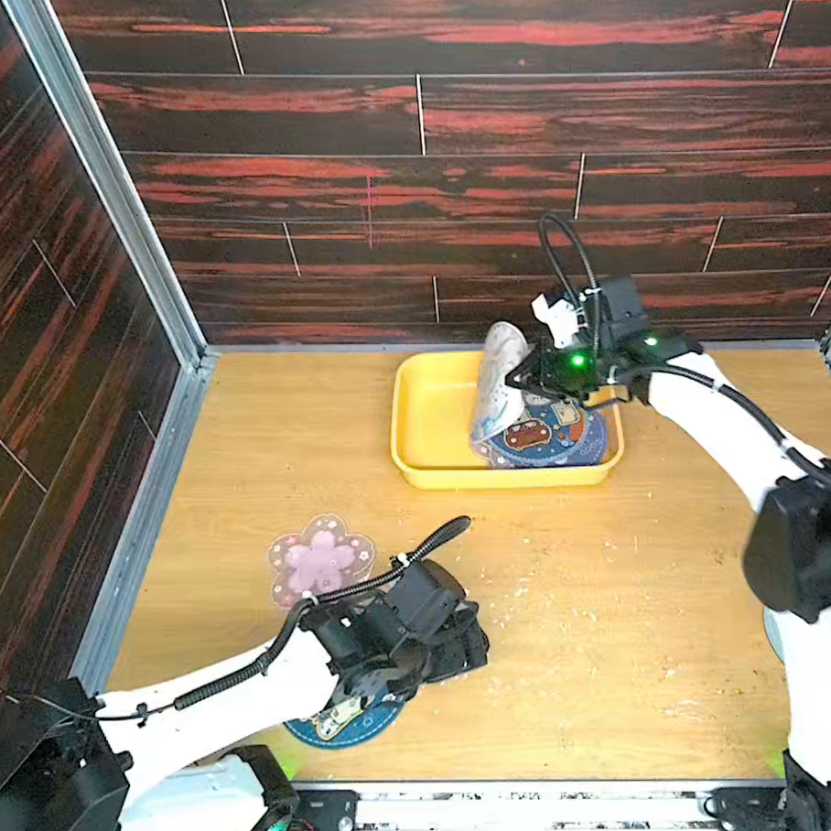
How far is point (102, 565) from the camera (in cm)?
97.9
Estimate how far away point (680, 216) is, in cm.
103.4
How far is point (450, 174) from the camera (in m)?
0.968
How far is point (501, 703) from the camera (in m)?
0.836
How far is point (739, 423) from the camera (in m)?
0.612
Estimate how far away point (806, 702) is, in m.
0.625
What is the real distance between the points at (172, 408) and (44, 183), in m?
0.446
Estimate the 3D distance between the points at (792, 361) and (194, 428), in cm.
104.8
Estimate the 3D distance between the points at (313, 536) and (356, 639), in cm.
40.4
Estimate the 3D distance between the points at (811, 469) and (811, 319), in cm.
76.5
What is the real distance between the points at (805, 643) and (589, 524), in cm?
42.9
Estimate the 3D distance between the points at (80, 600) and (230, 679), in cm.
57.0
